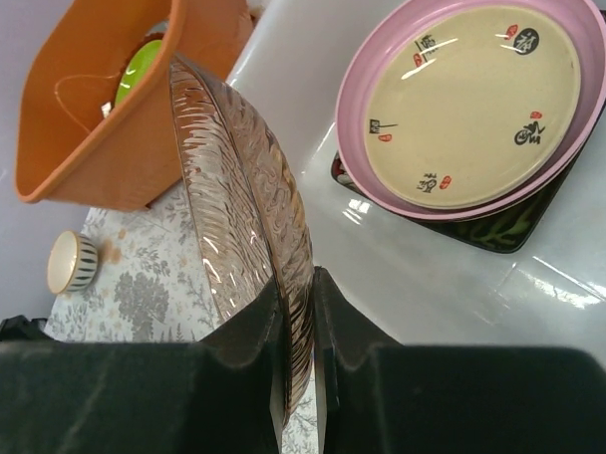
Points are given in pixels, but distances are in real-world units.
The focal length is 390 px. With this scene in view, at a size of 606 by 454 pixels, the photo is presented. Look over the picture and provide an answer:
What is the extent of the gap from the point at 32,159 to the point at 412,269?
22.25 inches

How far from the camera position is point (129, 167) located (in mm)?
498

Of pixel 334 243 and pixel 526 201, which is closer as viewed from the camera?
pixel 526 201

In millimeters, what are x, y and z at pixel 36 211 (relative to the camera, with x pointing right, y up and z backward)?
(-505, 29, -736)

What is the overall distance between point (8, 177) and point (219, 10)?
518 millimetres

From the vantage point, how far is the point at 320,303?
10.6cm

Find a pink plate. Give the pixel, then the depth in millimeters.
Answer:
[584,43], 249 millimeters

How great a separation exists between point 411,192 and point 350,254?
0.12 m

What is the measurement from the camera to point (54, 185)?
47.9cm

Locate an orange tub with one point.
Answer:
(87, 131)

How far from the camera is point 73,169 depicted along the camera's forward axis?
46.0cm

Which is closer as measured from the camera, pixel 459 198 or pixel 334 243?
pixel 459 198

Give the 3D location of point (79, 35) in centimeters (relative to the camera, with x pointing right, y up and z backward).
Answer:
(-34.2, 29.3, -59.4)

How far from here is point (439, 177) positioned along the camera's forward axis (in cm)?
29.0

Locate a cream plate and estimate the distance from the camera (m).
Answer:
[474, 103], 0.285 m

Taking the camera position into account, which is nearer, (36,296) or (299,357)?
(299,357)

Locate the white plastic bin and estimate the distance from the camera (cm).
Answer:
[425, 282], 34.4 cm

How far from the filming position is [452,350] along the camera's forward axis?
3.4 cm

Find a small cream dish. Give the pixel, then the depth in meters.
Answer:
(66,261), 0.669 meters

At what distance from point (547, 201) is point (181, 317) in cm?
45.1

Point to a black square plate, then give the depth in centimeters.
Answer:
(504, 232), 28.9 centimeters

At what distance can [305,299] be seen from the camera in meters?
0.12

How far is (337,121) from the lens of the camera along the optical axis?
349mm
